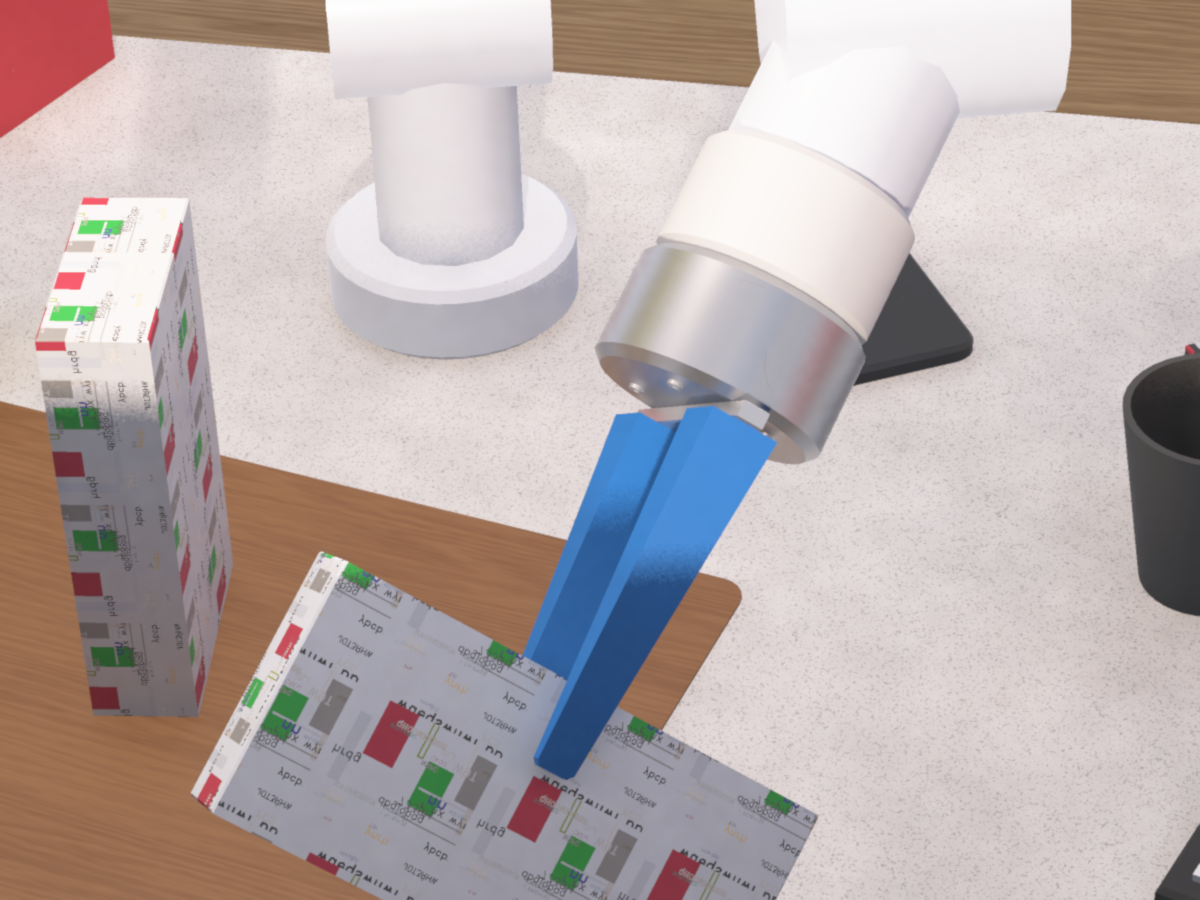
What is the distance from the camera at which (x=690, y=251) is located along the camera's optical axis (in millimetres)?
1050

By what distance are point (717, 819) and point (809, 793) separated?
0.18 meters

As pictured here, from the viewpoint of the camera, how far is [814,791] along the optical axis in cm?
123.1

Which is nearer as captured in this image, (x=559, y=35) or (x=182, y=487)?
(x=182, y=487)

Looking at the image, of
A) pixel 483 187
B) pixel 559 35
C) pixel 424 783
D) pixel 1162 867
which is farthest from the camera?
pixel 559 35

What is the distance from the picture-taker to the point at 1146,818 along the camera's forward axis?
1.22m

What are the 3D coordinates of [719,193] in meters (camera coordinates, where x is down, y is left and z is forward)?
(-0.079, -0.037, 1.056)

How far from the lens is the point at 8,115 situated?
1604 mm

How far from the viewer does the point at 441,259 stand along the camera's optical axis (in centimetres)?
144.4

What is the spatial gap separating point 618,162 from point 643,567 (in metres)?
0.57

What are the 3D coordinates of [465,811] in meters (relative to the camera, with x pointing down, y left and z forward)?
(0.108, 0.040, 1.027)

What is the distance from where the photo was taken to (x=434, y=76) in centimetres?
138.4

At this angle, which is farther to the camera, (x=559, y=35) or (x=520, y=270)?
(x=559, y=35)

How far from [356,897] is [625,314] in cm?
25.6

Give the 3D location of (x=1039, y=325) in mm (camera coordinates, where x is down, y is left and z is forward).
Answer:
(-53, -186, 1459)

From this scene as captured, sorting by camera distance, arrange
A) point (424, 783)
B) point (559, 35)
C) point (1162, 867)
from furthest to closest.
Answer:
point (559, 35) > point (1162, 867) > point (424, 783)

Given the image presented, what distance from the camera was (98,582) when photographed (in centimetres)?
123.4

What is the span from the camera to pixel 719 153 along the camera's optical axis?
1.06 metres

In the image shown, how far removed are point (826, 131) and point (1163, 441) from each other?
1.013 feet

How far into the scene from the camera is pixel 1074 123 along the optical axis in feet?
5.21

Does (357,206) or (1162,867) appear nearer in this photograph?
(1162,867)

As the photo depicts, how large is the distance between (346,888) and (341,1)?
0.37 m
